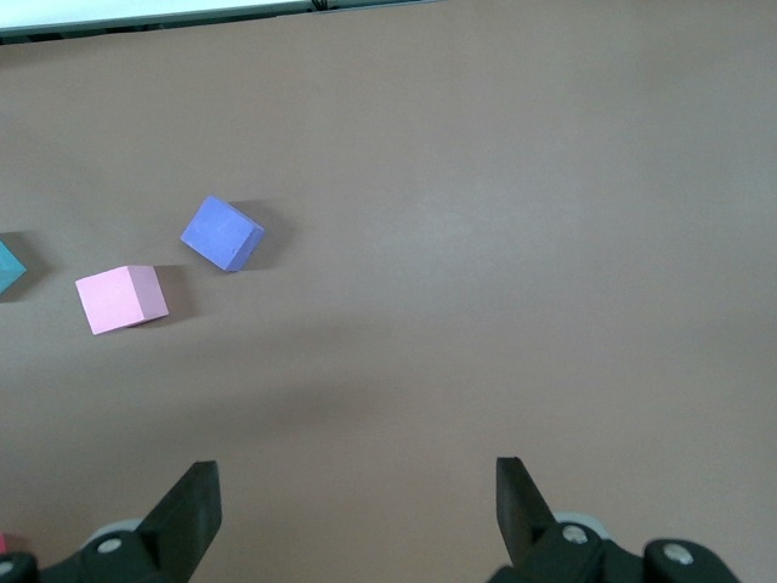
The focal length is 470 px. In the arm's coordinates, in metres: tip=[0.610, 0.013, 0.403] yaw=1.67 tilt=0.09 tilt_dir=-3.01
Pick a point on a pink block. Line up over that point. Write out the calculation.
Pink block: pixel (123, 296)
Spot straight below the gripper: (380, 333)
Offset right in the picture ≈ -0.274 m
Offset up in the picture ≈ 0.049 m
Picture right, in the arm's axes = (cos(yaw), sin(yaw)) = (cos(1.67), sin(1.67)) = (-0.099, 0.995)
Picture up, in the arm's axes = (-sin(yaw), cos(yaw)) = (-0.995, -0.099)
Move = offset right × picture right + offset up × picture up = -0.274 × (-0.099, 0.995) + 0.049 × (-0.995, -0.099) = (-0.022, -0.277) m
Target = tip + move = (0.610, 0.013) + (-0.022, -0.277) = (0.588, -0.264) m
Length of the move = √((-0.022)² + (-0.277)²) = 0.278 m
Already lined up (within 0.02 m)? 0.278 ≥ 0.02, so no
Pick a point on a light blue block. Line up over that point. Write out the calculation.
Light blue block: pixel (225, 236)
Spot straight below the gripper: (380, 333)
Offset right in the picture ≈ -0.164 m
Offset up in the picture ≈ 0.114 m
Picture right, in the arm's axes = (cos(yaw), sin(yaw)) = (cos(1.67), sin(1.67)) = (-0.099, 0.995)
Picture up, in the arm's axes = (-sin(yaw), cos(yaw)) = (-0.995, -0.099)
Move = offset right × picture right + offset up × picture up = -0.164 × (-0.099, 0.995) + 0.114 × (-0.995, -0.099) = (-0.097, -0.174) m
Target = tip + move = (0.610, 0.013) + (-0.097, -0.174) = (0.513, -0.161) m
Length of the move = √((-0.097)² + (-0.174)²) = 0.199 m
Already lined up (within 0.02 m)? 0.199 ≥ 0.02, so no
